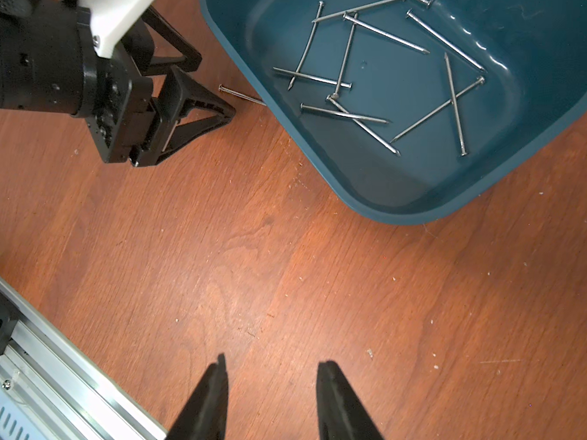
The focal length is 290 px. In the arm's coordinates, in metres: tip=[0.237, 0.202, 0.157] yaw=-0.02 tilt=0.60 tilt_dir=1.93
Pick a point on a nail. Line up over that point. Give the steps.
Nail: pixel (347, 17)
Spot straight below the gripper: (322, 298)
Gap right in the image: about 0.024 m
Gap up in the image: about 0.220 m
Image right, in the arm's axes = (cos(yaw), sin(yaw)) = (cos(-0.02), sin(-0.02)) = (1.000, -0.020)
Image up, in the arm's axes = (-sin(yaw), cos(yaw)) = (0.020, 1.000)
Move = gap right * image right + gap up * image up = 0.024 * (1.000, -0.020) + 0.220 * (0.020, 1.000) = (0.028, 0.220) m
New position = tip + move = (0.237, 0.202) + (0.028, 0.220) = (0.265, 0.422) m
Length of the move = sqrt(0.028^2 + 0.220^2) = 0.222 m
Already lined up (within 0.02 m)? 0.222 >= 0.02, so no
